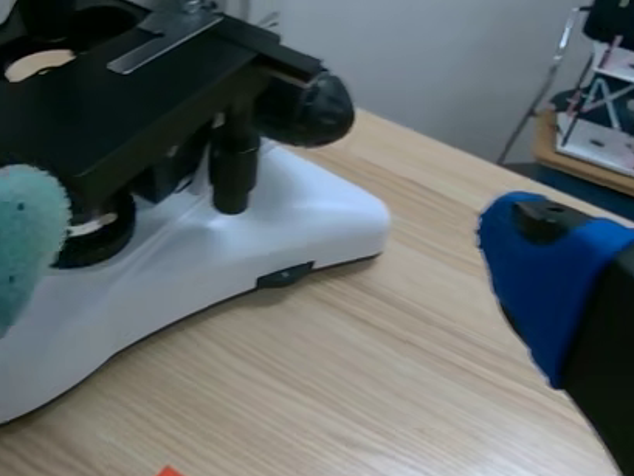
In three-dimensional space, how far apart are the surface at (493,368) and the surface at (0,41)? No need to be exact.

It comes to 33 centimeters.

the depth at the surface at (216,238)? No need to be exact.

Close to 36 centimeters.

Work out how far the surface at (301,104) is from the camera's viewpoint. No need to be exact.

The surface at (301,104) sits about 33 centimeters away.

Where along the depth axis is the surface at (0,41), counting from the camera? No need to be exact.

I'd say 24 centimeters.

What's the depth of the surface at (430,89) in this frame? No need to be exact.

147 centimeters, roughly.

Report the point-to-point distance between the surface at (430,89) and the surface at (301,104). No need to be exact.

roughly 122 centimeters

